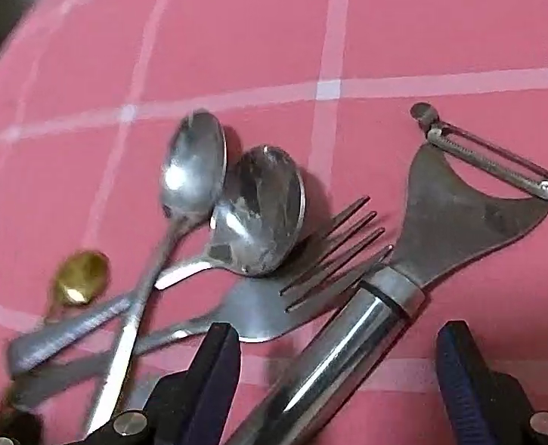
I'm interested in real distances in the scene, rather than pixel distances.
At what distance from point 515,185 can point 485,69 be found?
0.147ft

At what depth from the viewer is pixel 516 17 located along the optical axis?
0.137 m

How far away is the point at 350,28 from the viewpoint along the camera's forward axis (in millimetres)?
163

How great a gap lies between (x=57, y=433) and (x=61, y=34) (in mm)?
221

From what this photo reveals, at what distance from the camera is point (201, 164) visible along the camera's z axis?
15.0 cm

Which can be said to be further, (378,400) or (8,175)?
(8,175)

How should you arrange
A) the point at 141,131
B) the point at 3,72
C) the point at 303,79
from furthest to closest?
the point at 3,72, the point at 141,131, the point at 303,79

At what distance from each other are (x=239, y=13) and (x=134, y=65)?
5.5cm

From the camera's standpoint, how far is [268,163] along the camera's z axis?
137 mm

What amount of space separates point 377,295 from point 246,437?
0.051 meters

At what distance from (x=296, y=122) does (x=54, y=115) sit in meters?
0.138

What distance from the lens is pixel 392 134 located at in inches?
5.52

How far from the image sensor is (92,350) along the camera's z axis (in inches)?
6.02

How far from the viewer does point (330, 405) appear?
0.111 meters

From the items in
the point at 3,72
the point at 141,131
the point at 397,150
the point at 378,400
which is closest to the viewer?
the point at 378,400

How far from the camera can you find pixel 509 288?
10.7 cm

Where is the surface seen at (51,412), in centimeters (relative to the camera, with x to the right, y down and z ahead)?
(-8.3, 6.9, 14.8)

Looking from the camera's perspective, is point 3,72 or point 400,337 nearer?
point 400,337

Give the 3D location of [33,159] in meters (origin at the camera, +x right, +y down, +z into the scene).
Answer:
(-0.122, -0.031, 0.211)

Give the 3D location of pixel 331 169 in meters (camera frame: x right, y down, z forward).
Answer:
(0.018, -0.016, 0.143)

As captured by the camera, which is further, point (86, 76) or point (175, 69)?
point (86, 76)

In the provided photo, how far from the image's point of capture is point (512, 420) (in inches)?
2.45

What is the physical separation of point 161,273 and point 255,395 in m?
0.053
